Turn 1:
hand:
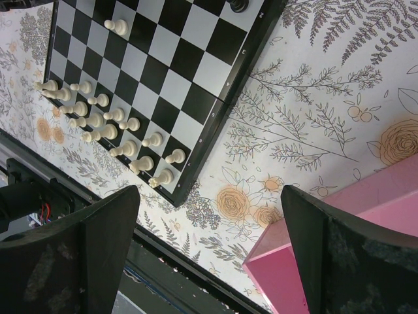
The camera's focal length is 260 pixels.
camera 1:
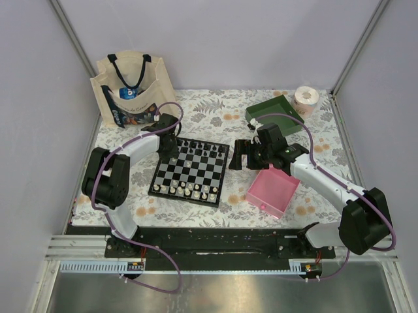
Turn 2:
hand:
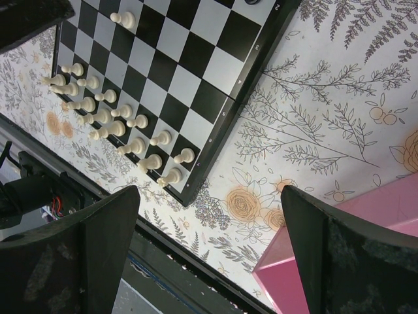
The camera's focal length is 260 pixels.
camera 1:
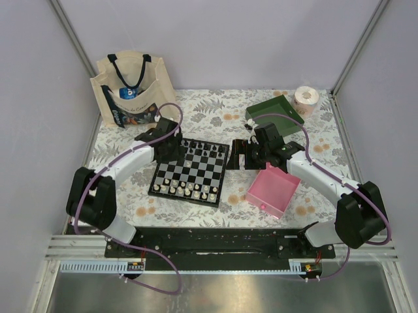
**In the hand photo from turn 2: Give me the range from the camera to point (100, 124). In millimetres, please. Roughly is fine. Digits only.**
342

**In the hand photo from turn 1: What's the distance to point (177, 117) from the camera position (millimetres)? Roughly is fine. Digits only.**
277

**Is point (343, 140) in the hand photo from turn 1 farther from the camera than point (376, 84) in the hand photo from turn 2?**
yes

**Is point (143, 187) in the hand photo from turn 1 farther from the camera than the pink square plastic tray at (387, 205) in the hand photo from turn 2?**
yes

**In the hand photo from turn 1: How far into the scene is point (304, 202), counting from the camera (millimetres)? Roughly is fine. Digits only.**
114

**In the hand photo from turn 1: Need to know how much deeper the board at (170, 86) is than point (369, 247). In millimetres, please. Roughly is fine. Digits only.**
205

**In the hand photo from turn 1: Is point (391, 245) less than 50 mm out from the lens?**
no

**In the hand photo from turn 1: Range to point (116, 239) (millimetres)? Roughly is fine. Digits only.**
115

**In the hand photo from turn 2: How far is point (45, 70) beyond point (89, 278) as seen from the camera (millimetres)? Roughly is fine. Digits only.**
313

